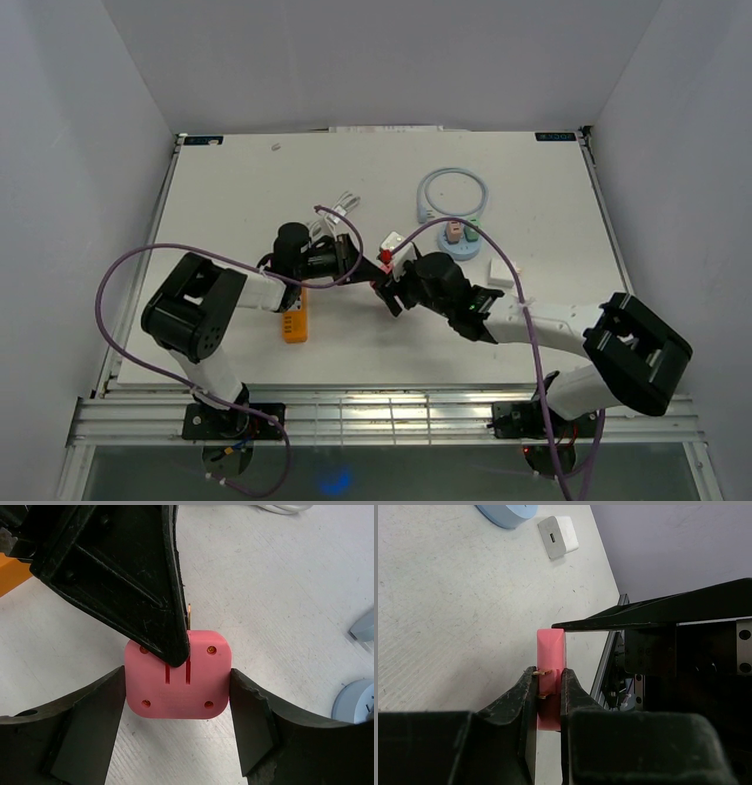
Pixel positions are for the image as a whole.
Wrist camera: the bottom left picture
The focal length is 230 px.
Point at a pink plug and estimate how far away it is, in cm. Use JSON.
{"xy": [178, 674], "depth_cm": 14.1}
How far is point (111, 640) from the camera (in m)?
0.231
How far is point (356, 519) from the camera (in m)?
0.306
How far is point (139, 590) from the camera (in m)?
0.117
